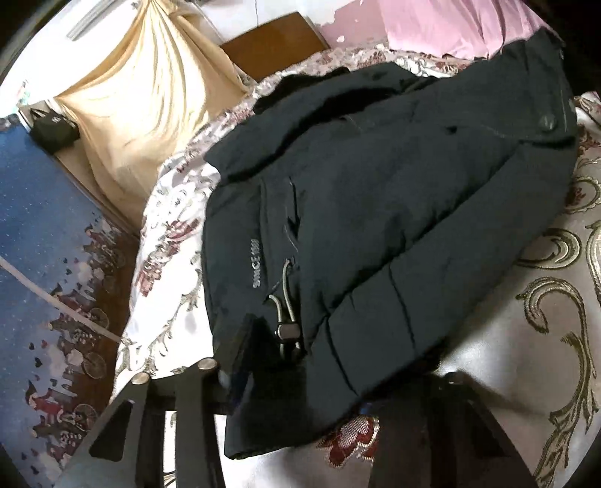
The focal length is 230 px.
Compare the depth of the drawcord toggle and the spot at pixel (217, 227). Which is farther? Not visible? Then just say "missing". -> the spot at pixel (217, 227)
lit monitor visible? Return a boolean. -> false
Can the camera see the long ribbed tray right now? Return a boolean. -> false
